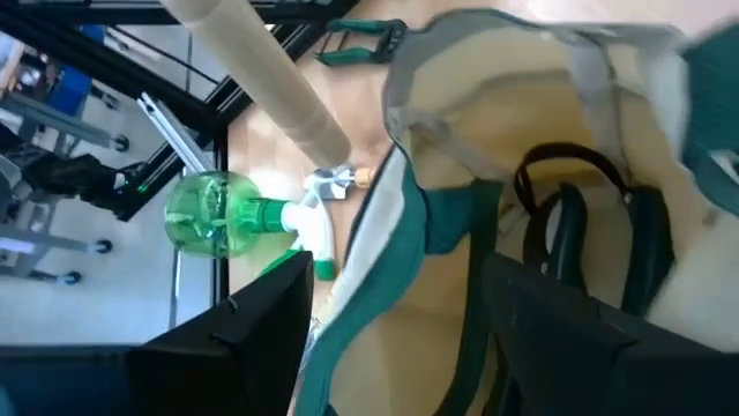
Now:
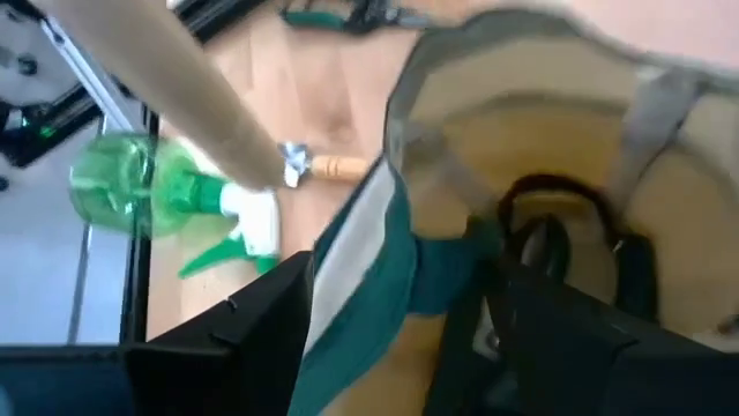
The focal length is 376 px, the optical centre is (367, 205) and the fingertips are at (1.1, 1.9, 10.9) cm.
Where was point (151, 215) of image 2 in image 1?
[227, 240]
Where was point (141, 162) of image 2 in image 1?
[216, 195]
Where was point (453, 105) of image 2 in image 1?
[442, 95]
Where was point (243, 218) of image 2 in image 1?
[301, 232]
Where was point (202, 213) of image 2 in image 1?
[268, 232]
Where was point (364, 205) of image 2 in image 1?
[385, 181]
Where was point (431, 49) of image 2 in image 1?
[407, 51]
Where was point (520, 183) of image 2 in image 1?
[527, 157]
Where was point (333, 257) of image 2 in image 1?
[364, 225]
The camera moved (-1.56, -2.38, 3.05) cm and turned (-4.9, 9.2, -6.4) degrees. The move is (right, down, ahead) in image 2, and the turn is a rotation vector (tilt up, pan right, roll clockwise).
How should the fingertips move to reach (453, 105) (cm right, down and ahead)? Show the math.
In image 1: (442, 95)
Lens distortion: small
Corrected for the turn = (442, 95) rotated by (4.9, -9.2, 6.4) degrees = (396, 68)
Shift in x = 396 - 453 = -57 px
Pixels from centre = 396 - 367 = 29 px
Depth = (focal length * move right - pixels from centre * move ahead) / shift = (376 * (-1.56) - 29 * 3.05) / (-57) = (-586.56 - 88.45) / (-57) = -675.01 / (-57) = 11.8 cm
Right of the camera = (x - centre x) * depth / focal length = (453 - 367) * 11.8 / 376 = 2.7 cm
Down from the camera = (y - centre y) * depth / focal length = (105 - 205) * 11.8 / 376 = -3.1 cm
From the fingertips = (right, down, depth) - fingertips = (2.7, -3.1, 11.8) - (1.1, 1.9, 10.9) = (1.6, -5.0, 0.9) cm
Between the fingers? no
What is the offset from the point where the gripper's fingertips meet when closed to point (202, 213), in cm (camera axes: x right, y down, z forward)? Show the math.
In image 1: (268, 232)
Lens distortion: small
Corrected for the turn = (268, 232) rotated by (4.9, -9.2, 6.4) degrees = (199, 185)
Shift in y = 185 - 213 = -28 px
Pixels from centre = 185 - 205 = -20 px
Depth = (focal length * move down - pixels from centre * move ahead) / shift = (376 * (-2.38) - (-20) * 3.05) / (-28) = (-894.88 - (-61)) / (-28) = -833.88 / (-28) = 29.8 cm
Right of the camera = (x - centre x) * depth / focal length = (202 - 367) * 29.8 / 376 = -13.1 cm
Down from the camera = (y - centre y) * depth / focal length = (213 - 205) * 29.8 / 376 = 0.6 cm
From the fingertips = (right, down, depth) - fingertips = (-13.1, 0.6, 29.8) - (1.1, 1.9, 10.9) = (-14.2, -1.3, 18.9) cm
Between the fingers? no
